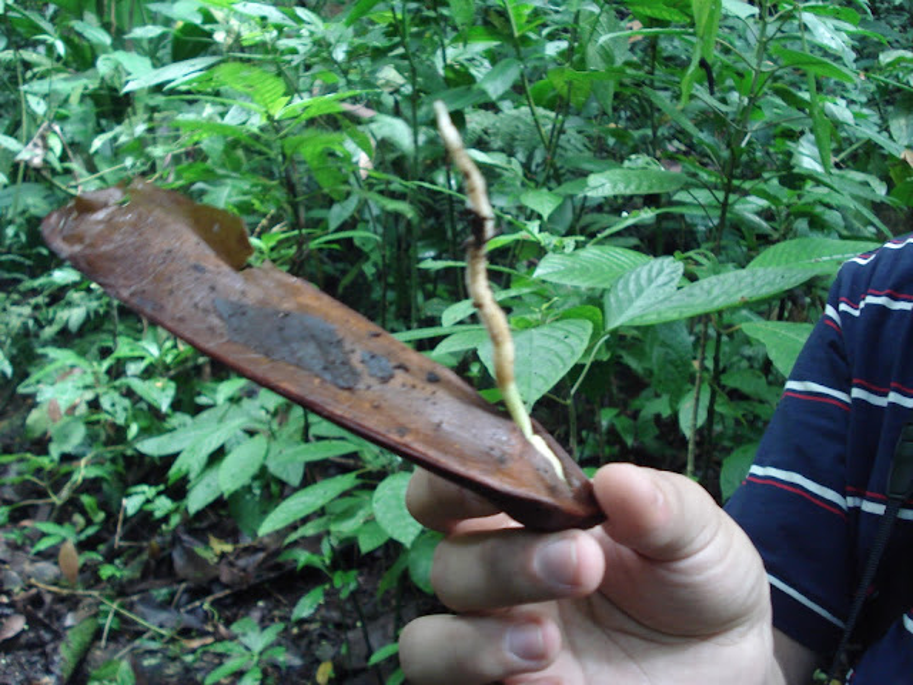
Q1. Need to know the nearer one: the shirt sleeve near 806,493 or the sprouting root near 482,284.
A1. The sprouting root is closer.

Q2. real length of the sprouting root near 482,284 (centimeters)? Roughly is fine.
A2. Best guess, 14 centimeters.

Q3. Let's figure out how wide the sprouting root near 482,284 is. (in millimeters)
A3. Roughly 7 millimeters.

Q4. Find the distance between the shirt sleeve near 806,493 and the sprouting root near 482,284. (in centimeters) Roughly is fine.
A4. The distance is about 35 centimeters.

